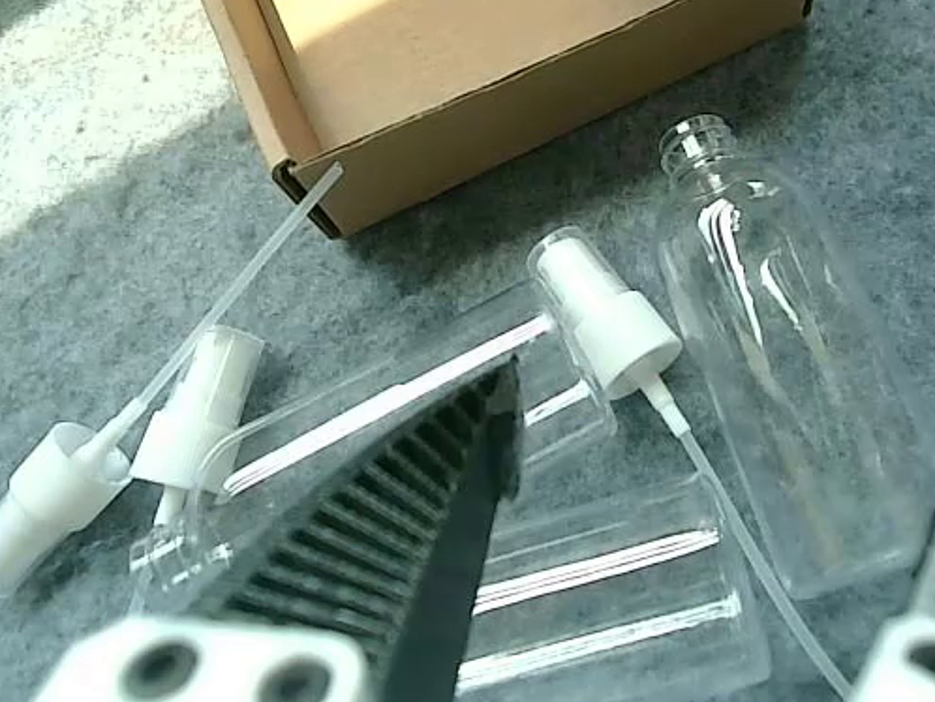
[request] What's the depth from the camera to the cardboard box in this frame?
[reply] 10 in or so.
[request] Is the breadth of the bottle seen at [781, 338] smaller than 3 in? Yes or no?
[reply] Yes.
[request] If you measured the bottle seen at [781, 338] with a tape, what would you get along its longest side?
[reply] Maybe 5 in.
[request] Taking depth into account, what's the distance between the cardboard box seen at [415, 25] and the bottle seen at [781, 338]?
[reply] approx 6 in
